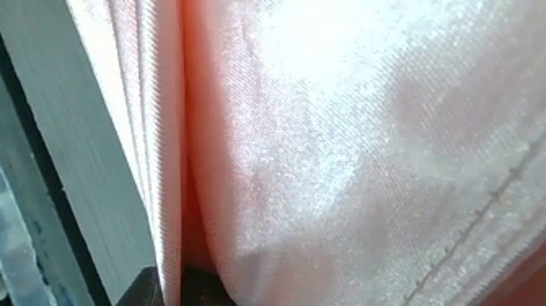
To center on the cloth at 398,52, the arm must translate right.
